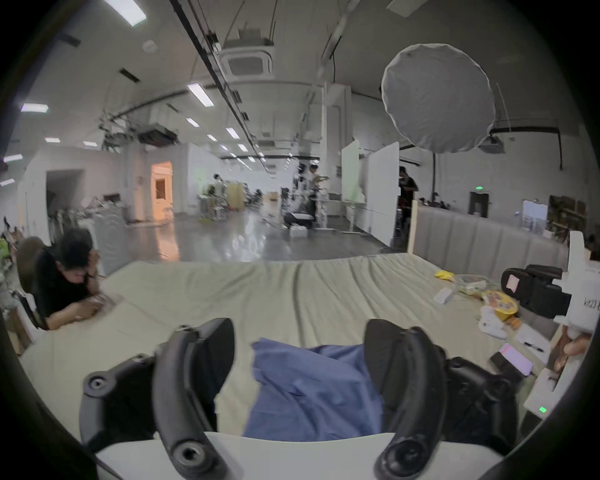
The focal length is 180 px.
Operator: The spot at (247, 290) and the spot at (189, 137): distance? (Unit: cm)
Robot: ~799cm.
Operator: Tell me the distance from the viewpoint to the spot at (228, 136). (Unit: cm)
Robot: ~627cm.
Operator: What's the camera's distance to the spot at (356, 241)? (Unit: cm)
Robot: ~330cm.
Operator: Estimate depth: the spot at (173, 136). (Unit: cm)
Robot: ~493cm.
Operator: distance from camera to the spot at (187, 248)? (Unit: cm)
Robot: ~281cm.
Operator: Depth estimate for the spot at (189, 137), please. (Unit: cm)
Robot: ~566cm.
